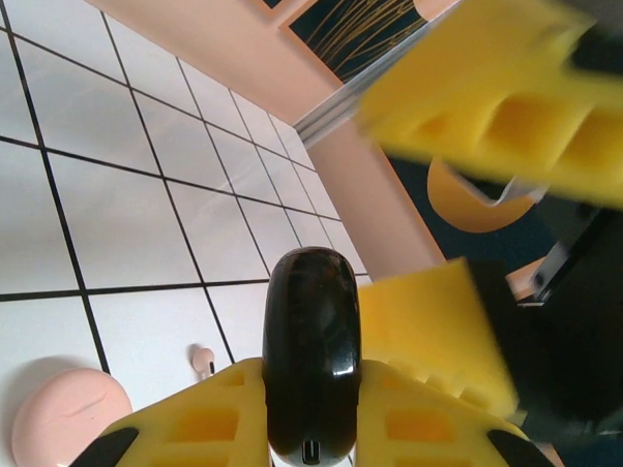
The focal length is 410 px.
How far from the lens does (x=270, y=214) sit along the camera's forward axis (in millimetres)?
479

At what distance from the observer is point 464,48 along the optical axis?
0.07 meters

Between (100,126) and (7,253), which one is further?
(100,126)

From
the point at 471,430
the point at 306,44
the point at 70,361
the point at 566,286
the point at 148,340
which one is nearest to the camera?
the point at 471,430

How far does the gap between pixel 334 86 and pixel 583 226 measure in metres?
0.67

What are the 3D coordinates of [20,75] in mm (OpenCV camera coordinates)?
(-195, -106, 270)

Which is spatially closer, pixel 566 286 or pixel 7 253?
pixel 566 286

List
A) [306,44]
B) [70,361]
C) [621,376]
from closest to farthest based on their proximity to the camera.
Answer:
[621,376] → [70,361] → [306,44]

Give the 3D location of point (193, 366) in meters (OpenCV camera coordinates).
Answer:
(-0.077, 0.087, 0.265)

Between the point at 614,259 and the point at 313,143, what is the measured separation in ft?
2.37

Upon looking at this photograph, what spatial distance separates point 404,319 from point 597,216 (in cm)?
6.5

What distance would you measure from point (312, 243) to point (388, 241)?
9.41 inches

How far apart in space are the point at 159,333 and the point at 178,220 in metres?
0.10

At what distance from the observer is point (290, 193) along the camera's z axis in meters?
0.56

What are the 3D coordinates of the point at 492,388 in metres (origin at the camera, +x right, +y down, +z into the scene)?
(0.053, 0.046, 0.120)

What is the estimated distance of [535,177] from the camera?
0.07 metres

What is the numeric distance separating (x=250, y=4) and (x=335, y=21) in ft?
0.48

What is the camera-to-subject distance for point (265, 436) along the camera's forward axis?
63 mm

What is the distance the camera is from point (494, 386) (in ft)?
0.39

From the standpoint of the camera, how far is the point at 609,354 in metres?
0.11

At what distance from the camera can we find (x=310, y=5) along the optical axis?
552 mm

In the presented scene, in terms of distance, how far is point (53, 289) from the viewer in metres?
0.21

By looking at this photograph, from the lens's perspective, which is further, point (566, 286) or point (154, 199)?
point (154, 199)
